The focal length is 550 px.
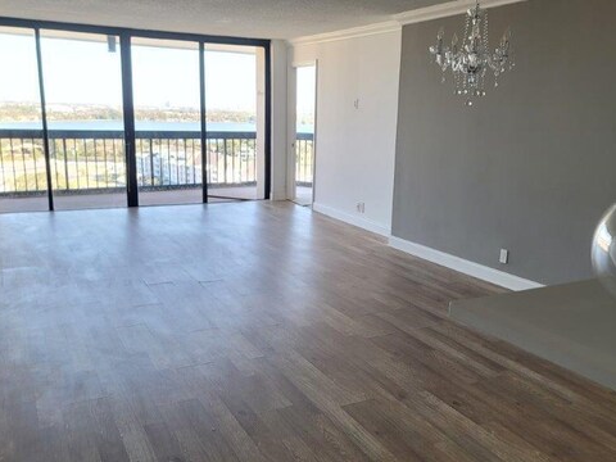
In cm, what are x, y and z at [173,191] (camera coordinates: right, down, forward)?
(-218, -64, 910)

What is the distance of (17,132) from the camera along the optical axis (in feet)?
25.8

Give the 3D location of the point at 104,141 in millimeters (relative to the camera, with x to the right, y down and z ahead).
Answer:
(-3151, -1383, 8678)

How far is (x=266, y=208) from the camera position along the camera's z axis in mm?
8059

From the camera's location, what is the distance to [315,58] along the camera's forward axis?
7.57m

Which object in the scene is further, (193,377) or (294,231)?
(294,231)

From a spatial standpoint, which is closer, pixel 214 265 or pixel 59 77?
pixel 214 265

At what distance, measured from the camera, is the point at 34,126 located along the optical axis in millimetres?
7643

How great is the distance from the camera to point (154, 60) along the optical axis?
781cm

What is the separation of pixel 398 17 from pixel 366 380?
12.9ft

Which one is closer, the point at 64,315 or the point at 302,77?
the point at 64,315

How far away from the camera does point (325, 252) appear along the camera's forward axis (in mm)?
5728

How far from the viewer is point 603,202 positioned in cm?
379

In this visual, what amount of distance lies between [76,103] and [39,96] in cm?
48

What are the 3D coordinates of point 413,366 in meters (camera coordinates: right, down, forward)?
(0.61, 0.78, 3.18)

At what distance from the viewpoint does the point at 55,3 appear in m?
5.62

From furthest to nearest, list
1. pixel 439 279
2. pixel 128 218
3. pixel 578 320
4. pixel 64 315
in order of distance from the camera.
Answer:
1. pixel 128 218
2. pixel 439 279
3. pixel 64 315
4. pixel 578 320

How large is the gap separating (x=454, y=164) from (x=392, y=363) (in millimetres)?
2498

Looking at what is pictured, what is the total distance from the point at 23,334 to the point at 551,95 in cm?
400

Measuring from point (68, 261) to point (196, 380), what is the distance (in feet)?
9.13

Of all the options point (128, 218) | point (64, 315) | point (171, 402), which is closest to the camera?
point (171, 402)

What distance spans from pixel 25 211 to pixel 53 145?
4.25 feet

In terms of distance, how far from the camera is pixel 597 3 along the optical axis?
372 centimetres
